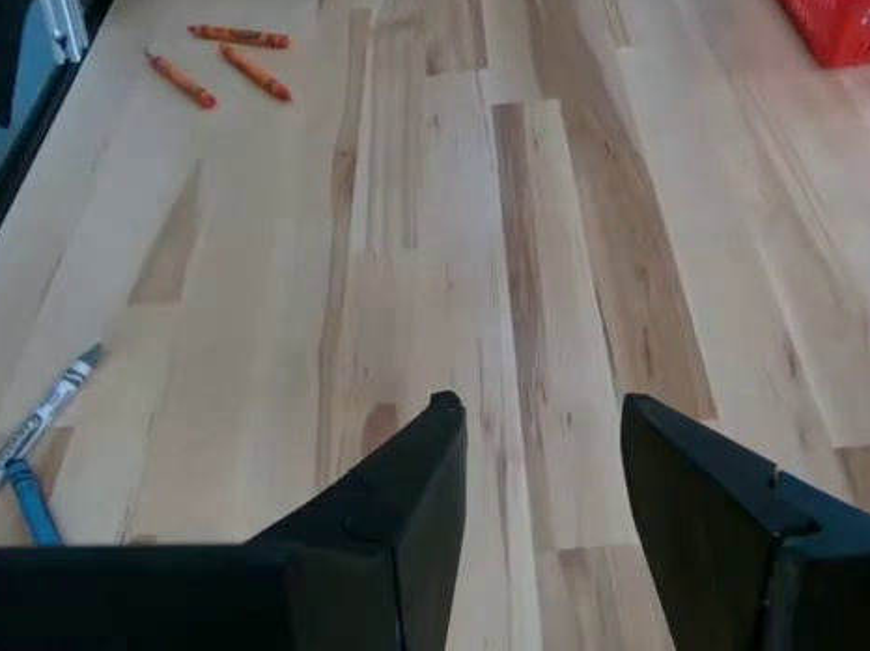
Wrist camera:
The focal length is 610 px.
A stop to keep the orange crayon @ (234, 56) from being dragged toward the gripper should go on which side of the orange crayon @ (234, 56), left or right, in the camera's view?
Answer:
right
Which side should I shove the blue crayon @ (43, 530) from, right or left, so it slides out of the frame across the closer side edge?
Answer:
right
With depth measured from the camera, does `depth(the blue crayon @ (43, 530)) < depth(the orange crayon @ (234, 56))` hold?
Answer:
yes
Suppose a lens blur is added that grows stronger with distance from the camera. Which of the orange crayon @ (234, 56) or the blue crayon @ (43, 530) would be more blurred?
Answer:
the orange crayon
